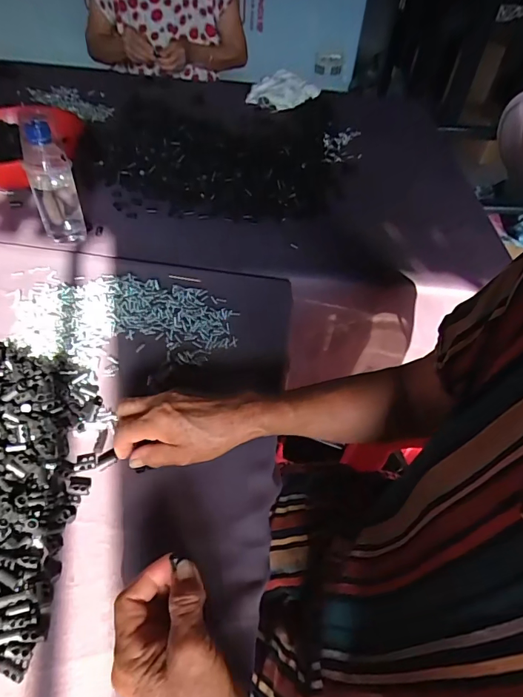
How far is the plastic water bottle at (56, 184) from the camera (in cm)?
60.8
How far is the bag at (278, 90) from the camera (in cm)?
108.2
